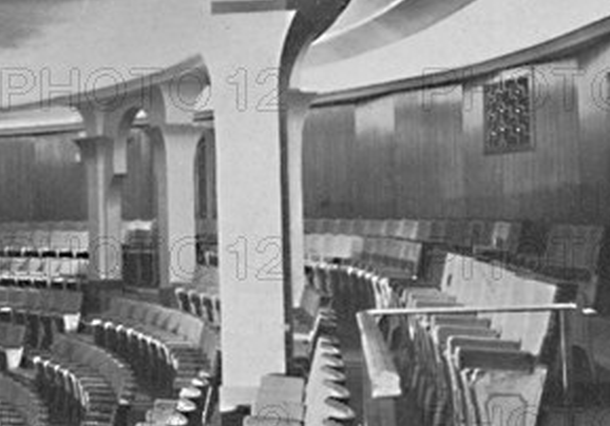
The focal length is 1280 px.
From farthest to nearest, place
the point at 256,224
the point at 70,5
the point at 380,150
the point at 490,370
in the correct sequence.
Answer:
the point at 380,150, the point at 70,5, the point at 256,224, the point at 490,370

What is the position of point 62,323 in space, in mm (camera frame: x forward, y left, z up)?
(18370, 3495, -1600)

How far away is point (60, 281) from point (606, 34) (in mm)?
11094

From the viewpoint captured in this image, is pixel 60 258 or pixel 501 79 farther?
pixel 60 258

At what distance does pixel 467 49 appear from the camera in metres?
17.7

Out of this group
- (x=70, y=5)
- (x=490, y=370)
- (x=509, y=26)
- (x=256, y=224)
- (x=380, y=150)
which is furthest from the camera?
(x=380, y=150)

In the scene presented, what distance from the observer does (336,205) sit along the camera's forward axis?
23.4 m

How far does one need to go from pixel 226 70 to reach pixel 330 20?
84.1 inches

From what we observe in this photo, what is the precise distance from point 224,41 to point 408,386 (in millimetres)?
5777

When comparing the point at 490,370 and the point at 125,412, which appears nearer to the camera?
the point at 490,370

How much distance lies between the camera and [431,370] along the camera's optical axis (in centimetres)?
495

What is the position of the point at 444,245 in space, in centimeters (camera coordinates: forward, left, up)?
(1567, -167, -39)

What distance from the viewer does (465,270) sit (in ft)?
34.4

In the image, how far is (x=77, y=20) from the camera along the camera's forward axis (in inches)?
553

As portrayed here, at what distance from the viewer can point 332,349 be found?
806 centimetres

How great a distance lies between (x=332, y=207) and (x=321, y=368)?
53.9 feet

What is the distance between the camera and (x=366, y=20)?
15.8 meters

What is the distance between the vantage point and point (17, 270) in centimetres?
2348

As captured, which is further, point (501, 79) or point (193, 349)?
point (501, 79)

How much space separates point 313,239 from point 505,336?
14.8 m

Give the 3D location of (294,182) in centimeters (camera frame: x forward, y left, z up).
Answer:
(1440, 12, 34)

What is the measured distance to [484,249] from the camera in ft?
45.3

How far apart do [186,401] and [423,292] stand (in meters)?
2.20
